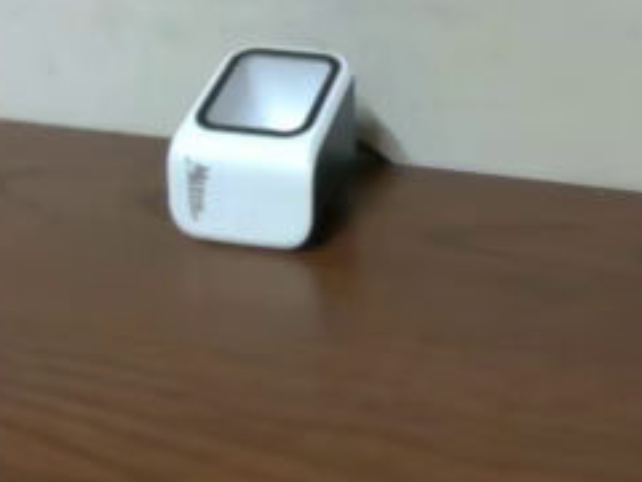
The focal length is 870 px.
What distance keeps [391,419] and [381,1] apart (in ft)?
1.05

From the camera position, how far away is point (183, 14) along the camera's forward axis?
2.154 feet

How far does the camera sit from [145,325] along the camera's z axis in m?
0.46

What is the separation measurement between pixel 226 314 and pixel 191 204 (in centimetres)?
8.9

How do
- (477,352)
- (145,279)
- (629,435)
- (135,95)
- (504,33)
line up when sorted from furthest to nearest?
(135,95) > (504,33) > (145,279) > (477,352) > (629,435)

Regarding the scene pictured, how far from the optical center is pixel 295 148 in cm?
50.0

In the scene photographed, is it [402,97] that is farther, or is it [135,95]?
[135,95]

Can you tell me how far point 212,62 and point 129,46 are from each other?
0.06 m

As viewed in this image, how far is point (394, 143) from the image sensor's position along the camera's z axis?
0.64 metres

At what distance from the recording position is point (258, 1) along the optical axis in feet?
2.07

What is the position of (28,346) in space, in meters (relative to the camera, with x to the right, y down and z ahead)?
(-0.135, 0.051, 0.449)

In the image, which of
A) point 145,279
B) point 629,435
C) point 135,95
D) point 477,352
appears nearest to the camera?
point 629,435

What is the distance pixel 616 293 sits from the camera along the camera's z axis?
0.47 m

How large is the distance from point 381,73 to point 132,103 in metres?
0.20

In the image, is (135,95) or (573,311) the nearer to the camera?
(573,311)

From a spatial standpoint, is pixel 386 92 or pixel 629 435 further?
pixel 386 92

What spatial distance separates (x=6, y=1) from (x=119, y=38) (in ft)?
0.29

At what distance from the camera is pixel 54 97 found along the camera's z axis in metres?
0.72

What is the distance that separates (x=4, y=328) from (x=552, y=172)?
0.36 metres

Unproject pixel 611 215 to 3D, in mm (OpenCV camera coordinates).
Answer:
(192, -18, 554)

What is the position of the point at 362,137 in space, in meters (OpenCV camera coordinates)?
(0.033, -0.075, 0.647)

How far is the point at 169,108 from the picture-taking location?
27.31 inches

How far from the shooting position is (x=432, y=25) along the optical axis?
23.32 inches
